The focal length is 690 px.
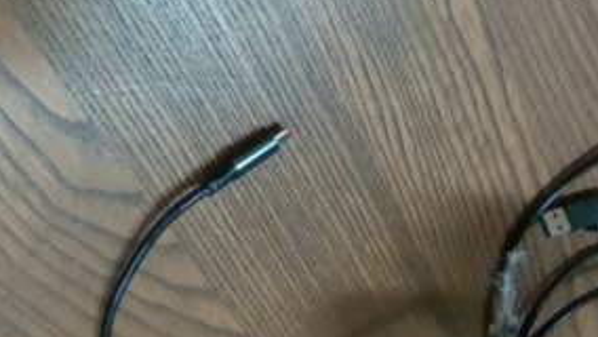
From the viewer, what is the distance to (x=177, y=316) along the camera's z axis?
306 millimetres

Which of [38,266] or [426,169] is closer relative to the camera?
[38,266]

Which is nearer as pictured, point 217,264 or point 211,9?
point 211,9

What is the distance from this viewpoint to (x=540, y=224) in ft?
1.218

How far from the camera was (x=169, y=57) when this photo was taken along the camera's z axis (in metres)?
0.254

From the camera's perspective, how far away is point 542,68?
13.02 inches

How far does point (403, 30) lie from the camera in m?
0.293

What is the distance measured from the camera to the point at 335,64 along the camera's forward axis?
0.286 meters

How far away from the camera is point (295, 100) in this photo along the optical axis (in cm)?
28.5

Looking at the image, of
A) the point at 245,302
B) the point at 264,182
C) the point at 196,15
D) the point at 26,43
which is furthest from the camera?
the point at 245,302

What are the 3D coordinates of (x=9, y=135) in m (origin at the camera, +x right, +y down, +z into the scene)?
(-0.107, -0.012, 0.240)

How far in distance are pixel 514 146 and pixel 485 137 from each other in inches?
0.71

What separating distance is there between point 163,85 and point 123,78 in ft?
0.052

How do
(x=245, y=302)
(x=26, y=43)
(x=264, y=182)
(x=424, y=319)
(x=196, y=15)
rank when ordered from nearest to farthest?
(x=26, y=43), (x=196, y=15), (x=264, y=182), (x=245, y=302), (x=424, y=319)

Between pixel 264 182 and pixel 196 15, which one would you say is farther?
pixel 264 182

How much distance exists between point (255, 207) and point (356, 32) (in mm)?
84

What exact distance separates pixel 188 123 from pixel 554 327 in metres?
0.252

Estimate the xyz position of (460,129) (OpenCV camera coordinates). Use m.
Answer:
(0.071, -0.018, 0.326)

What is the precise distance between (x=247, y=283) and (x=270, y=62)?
0.103 meters

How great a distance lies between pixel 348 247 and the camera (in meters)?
0.328

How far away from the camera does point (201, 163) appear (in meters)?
0.279

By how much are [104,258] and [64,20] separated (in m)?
0.102

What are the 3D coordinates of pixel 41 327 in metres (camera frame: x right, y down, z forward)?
(-0.109, 0.068, 0.280)
